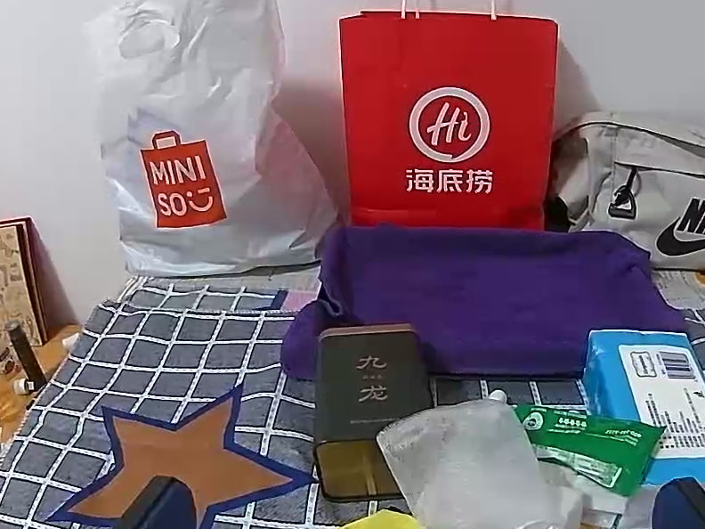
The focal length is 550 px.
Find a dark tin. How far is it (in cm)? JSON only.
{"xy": [368, 411], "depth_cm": 34.4}
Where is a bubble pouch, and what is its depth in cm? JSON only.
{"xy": [466, 478], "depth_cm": 30.0}
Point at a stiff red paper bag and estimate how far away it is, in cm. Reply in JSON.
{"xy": [449, 118], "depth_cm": 54.9}
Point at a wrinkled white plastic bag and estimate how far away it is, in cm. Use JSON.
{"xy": [186, 135], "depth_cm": 46.3}
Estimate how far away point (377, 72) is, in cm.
52.3
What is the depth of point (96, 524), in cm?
32.0
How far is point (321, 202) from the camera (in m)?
0.604
